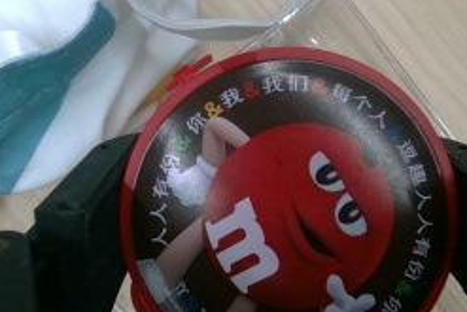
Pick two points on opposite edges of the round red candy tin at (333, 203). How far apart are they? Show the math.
Real size ≈ 6.2 cm
Edges: (121, 203), (454, 203)
Size in the image = 454 − 121 = 333 px
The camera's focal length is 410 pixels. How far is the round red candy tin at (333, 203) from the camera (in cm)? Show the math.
Distance = focal length × real size ÷ size in the image = 410 × 6.2 ÷ 333 = 7.6 cm
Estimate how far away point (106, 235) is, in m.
0.072
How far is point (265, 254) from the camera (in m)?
0.075
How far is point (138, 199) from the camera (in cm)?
7.6
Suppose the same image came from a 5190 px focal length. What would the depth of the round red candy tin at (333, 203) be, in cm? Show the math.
Distance = focal length × real size ÷ size in the image = 5190 × 6.2 ÷ 333 = 96.6 cm
